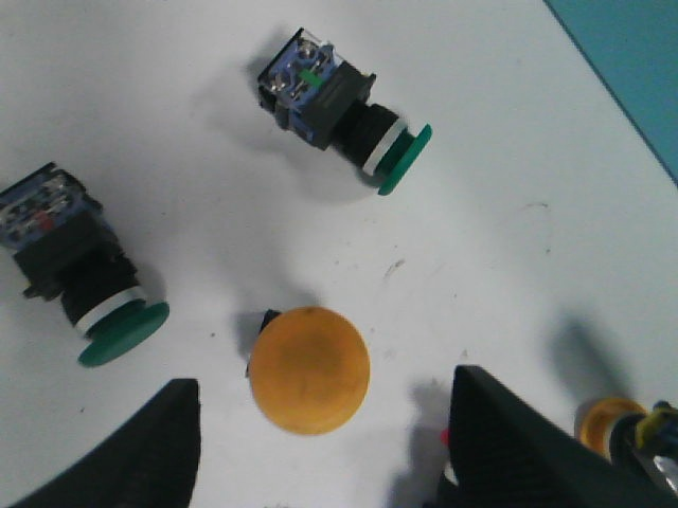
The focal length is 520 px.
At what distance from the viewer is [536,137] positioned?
280 millimetres

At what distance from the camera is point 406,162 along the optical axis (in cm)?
23.2

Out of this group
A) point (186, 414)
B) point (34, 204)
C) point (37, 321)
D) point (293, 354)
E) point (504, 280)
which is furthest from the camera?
point (504, 280)

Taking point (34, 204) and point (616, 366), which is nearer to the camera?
point (34, 204)

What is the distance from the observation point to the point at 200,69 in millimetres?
261

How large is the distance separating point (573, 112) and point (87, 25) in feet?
0.83

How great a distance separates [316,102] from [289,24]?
61 millimetres

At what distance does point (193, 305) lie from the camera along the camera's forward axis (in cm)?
24.7

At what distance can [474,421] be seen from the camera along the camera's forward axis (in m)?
0.10

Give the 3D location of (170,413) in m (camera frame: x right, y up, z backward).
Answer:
(-0.028, -0.030, -0.086)

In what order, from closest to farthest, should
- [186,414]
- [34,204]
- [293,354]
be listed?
[186,414]
[293,354]
[34,204]

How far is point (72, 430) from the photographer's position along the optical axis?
0.23 meters

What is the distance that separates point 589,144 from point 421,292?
12.4cm

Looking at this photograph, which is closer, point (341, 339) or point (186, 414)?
point (186, 414)

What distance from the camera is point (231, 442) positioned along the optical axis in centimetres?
24.3

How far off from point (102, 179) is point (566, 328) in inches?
9.59

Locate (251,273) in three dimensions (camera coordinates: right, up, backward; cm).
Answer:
(-4.3, -2.1, -25.3)

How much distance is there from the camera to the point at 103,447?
2.94 inches

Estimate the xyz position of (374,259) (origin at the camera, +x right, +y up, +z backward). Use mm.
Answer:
(18, -15, -262)

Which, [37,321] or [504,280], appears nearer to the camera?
[37,321]

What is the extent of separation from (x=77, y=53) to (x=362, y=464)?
241 mm

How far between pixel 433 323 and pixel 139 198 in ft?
0.52

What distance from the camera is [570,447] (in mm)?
77
